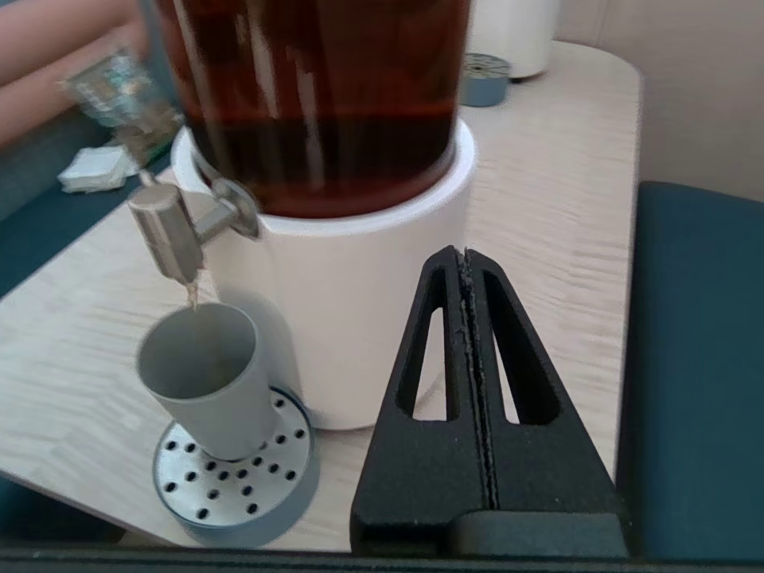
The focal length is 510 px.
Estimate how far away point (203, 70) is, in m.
0.249
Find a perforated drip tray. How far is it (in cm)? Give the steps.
Location: (239, 502)
Endpoints: (163, 502), (314, 451)
Apparent size = sqrt((314 - 163)^2 + (502 - 451)^2) = 159 px
Physical size: about 11.2 cm
Distance = focal length * physical size / apparent size = 510 * 11.2 / 159 = 35.9 cm
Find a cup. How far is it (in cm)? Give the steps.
Location: (200, 360)
Endpoints: (165, 317), (271, 434)
Apparent size = sqrt((271 - 165)^2 + (434 - 317)^2) = 158 px
Physical size: about 11.8 cm
Distance = focal length * physical size / apparent size = 510 * 11.8 / 158 = 38.1 cm
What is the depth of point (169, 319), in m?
0.348
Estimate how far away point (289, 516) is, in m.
0.393
